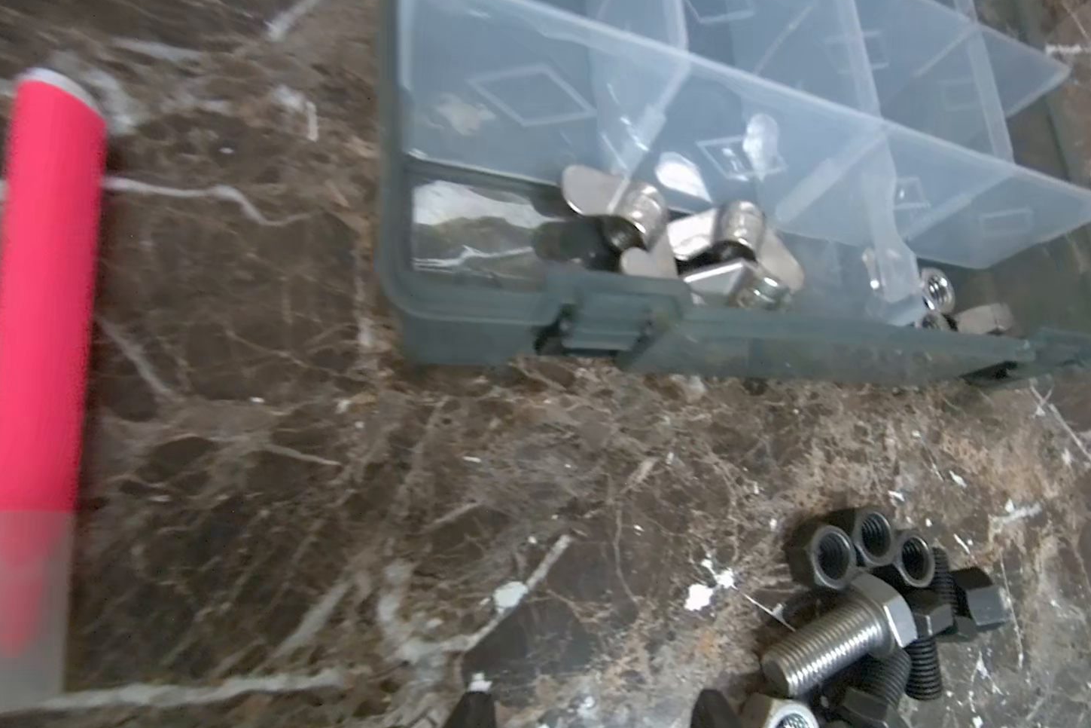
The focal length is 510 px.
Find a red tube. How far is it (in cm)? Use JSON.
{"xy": [30, 358], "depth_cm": 10.8}
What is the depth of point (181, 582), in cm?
11.9
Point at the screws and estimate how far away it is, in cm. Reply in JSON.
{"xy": [843, 648], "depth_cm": 16.5}
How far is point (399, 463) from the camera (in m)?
0.143
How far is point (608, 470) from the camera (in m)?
0.167
